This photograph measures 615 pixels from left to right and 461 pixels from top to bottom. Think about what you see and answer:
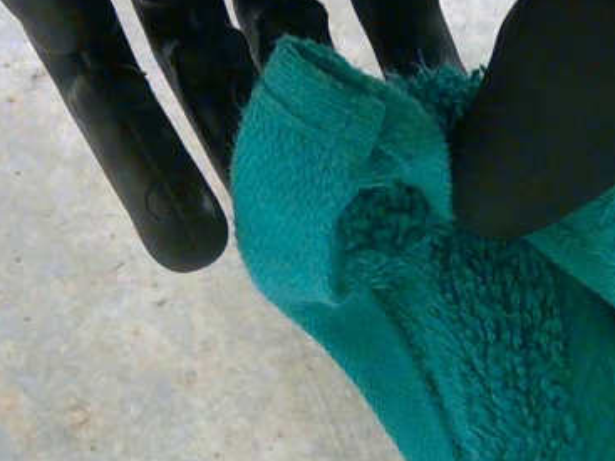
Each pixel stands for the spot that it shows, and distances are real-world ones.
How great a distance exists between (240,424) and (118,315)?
6.81 inches

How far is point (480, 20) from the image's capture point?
893 mm

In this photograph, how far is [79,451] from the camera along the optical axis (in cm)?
66.6

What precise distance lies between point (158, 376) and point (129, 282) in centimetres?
10.4

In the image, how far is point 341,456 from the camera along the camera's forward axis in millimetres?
714

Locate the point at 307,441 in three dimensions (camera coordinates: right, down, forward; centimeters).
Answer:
(0.1, 23.1, 71.1)

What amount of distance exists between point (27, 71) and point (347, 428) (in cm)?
52.7

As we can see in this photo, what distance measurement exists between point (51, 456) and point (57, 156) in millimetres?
312

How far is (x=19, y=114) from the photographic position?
2.415ft

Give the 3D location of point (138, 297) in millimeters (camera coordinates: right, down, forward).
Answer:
(-179, 72, 715)

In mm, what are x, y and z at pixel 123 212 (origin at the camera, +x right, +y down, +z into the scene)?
(-199, -19, 734)

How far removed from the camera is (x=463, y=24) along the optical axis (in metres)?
0.887

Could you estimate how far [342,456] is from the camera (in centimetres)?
71.4

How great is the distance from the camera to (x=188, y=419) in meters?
0.694

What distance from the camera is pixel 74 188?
72.9 centimetres

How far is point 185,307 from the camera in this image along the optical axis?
722 mm
